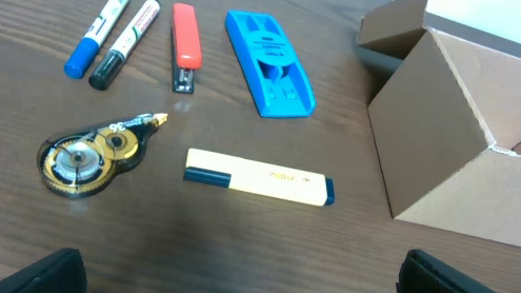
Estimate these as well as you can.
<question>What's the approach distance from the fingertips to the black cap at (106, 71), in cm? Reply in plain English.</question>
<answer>20.5 cm or so.</answer>
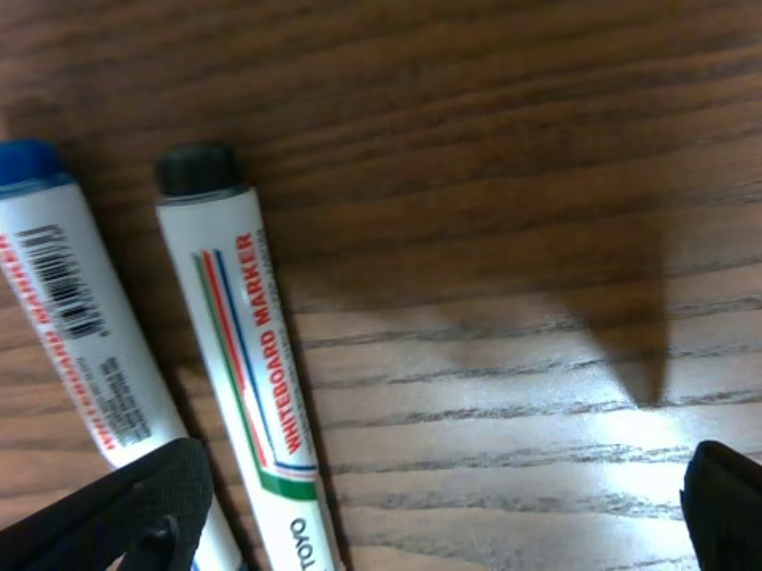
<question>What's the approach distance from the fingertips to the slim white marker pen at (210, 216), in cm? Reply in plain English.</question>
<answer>0.8 cm or so.</answer>
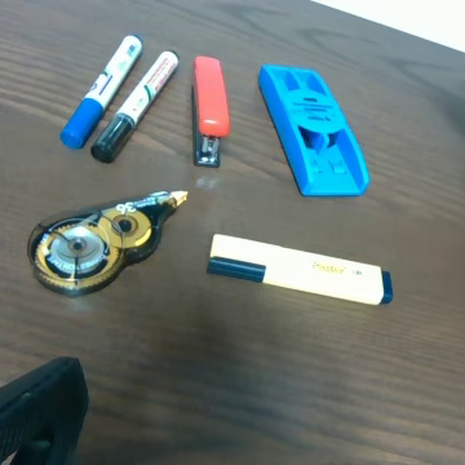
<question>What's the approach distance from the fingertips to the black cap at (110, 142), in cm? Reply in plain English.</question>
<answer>20.2 cm or so.</answer>
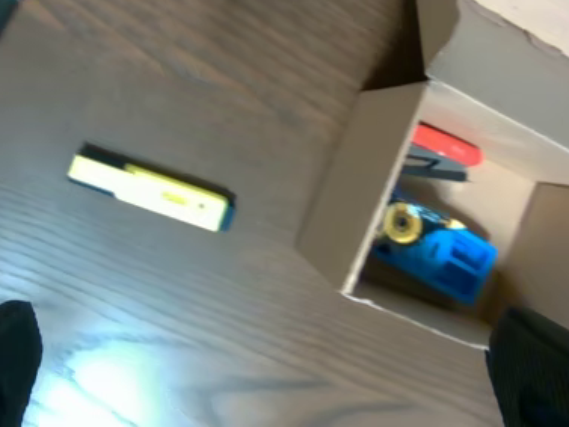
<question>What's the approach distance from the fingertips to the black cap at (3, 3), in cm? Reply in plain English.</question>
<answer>25.2 cm or so.</answer>
